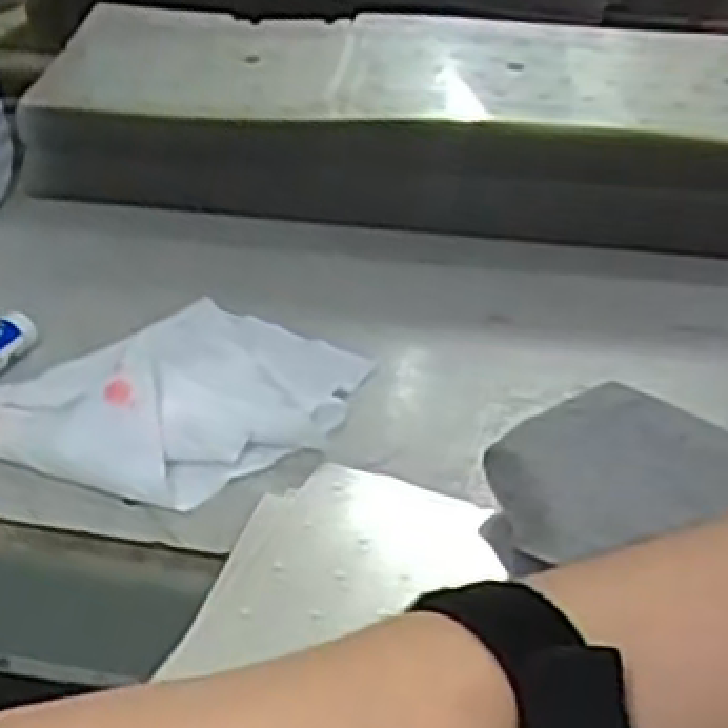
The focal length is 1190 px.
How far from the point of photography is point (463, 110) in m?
0.525

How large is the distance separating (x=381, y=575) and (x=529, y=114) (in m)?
0.241

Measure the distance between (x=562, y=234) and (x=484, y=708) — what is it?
34.2cm

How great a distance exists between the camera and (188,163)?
1.841 ft

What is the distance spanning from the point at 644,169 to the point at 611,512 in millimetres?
188

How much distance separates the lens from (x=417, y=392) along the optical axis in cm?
46.2

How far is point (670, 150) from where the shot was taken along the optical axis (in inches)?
20.21

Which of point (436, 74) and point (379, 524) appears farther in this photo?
point (436, 74)

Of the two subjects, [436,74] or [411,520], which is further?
[436,74]

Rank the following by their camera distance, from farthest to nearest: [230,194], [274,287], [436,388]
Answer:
[230,194]
[274,287]
[436,388]

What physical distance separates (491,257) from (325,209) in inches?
3.24

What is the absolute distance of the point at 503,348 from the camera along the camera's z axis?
1.604 ft

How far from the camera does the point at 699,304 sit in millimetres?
515

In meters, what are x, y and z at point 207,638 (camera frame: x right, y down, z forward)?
(-0.048, 0.083, 0.354)

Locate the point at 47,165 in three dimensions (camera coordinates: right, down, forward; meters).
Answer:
(-0.157, -0.098, 0.580)

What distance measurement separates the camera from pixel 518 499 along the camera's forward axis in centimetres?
38.6

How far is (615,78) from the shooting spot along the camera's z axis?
54.9cm

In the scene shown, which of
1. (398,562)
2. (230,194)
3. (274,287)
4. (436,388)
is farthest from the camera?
(230,194)

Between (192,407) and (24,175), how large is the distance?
8.35 inches

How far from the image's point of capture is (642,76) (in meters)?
0.556

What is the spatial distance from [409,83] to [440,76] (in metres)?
0.014

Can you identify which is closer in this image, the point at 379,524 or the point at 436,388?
the point at 379,524

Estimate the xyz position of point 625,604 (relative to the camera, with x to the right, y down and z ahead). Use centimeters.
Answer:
(5.9, 5.5, 27.3)
